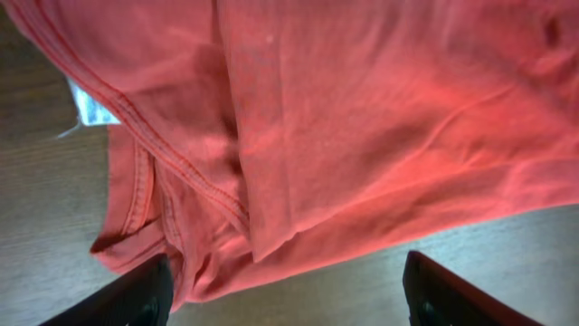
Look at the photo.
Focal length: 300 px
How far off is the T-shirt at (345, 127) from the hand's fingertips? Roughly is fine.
Right now, the T-shirt at (345, 127) is 9 cm from the gripper tips.
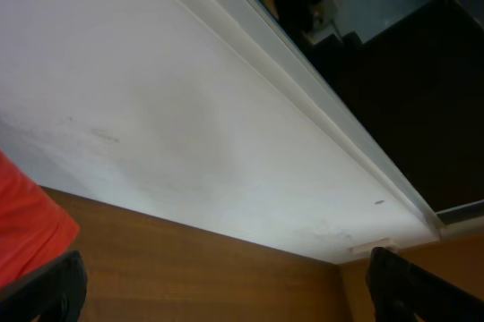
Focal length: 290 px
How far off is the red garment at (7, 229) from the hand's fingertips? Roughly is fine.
Right now, the red garment at (7, 229) is 26 cm from the gripper tips.
